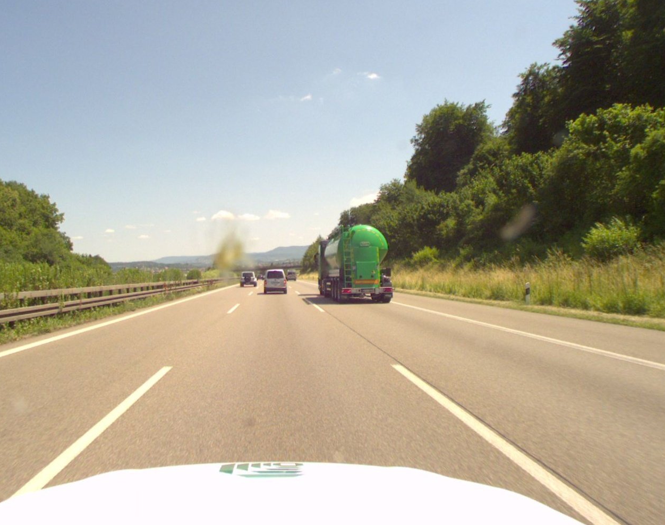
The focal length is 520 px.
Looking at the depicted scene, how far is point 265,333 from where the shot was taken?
1276 centimetres

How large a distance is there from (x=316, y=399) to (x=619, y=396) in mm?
3481

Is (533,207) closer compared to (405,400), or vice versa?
(405,400)

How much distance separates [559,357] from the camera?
9305mm

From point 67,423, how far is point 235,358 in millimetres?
4101

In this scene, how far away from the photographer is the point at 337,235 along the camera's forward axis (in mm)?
27033

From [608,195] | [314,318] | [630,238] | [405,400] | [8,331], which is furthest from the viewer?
[608,195]

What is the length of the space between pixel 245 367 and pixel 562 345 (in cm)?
621

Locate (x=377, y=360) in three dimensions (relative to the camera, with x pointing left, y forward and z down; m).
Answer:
(-0.68, 9.02, 1.66)

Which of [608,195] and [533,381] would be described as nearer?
[533,381]

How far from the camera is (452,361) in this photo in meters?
8.86

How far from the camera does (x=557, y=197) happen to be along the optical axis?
1275 inches

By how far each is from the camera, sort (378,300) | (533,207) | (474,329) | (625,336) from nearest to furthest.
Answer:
(625,336) < (474,329) < (378,300) < (533,207)

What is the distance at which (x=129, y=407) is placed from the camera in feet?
18.2

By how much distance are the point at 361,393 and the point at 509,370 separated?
8.67 ft

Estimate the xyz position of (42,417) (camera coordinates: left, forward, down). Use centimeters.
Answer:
(312, 507, 164)

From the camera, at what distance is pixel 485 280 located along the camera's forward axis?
3051 centimetres

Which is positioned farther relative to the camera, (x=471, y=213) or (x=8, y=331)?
(x=471, y=213)

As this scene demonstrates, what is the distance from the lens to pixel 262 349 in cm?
1006

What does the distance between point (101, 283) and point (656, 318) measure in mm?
18623

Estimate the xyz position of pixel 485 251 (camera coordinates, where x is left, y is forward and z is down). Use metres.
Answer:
(-11.08, 41.16, -0.77)

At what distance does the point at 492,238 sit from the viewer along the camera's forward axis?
141ft

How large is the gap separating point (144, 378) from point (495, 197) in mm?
39644
